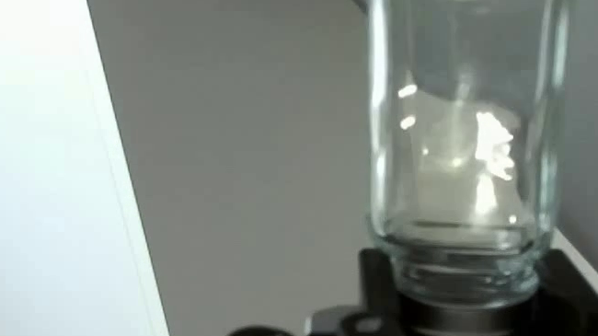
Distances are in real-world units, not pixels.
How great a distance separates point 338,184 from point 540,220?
18.46 inches

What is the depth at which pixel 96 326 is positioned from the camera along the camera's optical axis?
0.55 meters

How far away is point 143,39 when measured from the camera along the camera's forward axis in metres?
0.44

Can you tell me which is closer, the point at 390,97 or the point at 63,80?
the point at 390,97

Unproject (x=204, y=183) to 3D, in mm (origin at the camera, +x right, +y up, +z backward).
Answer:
(-67, -12, -490)

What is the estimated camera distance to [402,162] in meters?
0.15

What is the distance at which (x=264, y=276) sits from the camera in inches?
21.74

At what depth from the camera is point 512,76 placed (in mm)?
141

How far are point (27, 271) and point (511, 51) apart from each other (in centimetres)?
55.0

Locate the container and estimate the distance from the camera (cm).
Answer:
[473,98], 14.3 cm

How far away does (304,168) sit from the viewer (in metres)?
0.58

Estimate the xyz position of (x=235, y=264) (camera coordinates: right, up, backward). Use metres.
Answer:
(-0.049, -0.076, -0.524)

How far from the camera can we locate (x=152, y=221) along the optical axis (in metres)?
0.46

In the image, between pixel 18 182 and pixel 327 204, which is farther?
pixel 327 204

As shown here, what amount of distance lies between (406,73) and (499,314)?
5.5 centimetres

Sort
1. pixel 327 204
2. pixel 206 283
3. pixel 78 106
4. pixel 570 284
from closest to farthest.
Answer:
1. pixel 570 284
2. pixel 78 106
3. pixel 206 283
4. pixel 327 204

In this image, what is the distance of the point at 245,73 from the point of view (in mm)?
508

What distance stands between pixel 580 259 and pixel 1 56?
406 mm
